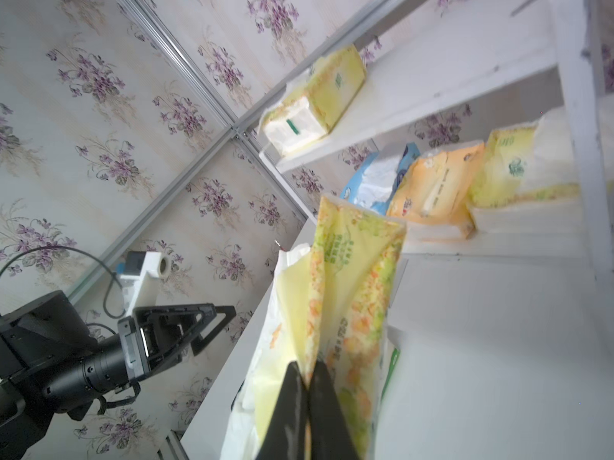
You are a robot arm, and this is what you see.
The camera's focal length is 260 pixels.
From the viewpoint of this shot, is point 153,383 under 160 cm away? yep
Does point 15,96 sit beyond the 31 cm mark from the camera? yep
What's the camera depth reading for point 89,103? 60.1 cm
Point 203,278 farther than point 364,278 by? 66.1 cm
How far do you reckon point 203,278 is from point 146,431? 37.0 cm
